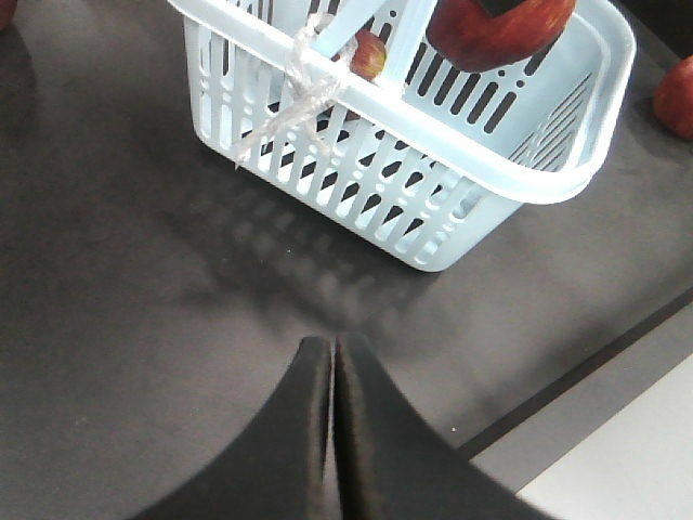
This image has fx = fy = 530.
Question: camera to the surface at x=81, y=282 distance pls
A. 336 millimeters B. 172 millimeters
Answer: A

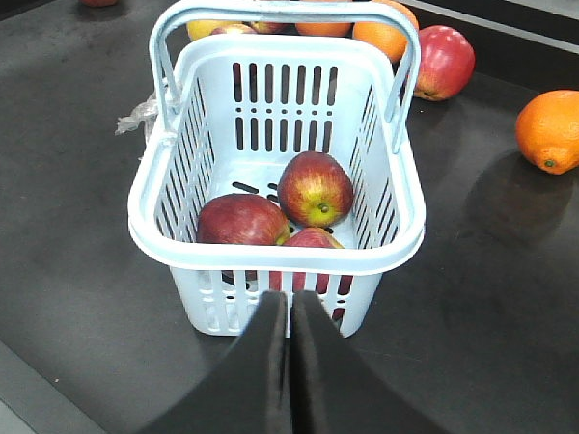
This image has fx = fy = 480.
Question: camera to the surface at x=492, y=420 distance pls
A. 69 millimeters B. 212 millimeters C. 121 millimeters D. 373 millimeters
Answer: D

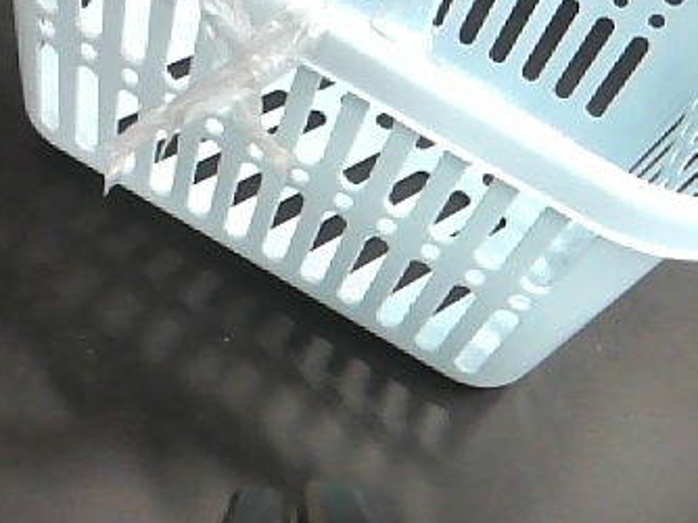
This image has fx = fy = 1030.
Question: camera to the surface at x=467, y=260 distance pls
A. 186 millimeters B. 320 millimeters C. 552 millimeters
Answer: B

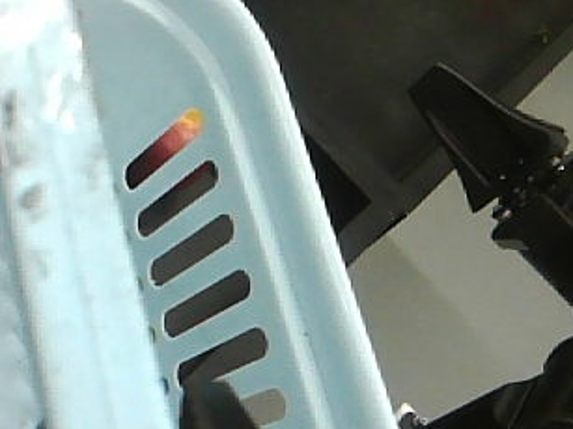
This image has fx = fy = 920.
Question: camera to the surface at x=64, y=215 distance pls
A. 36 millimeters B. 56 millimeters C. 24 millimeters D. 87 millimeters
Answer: D

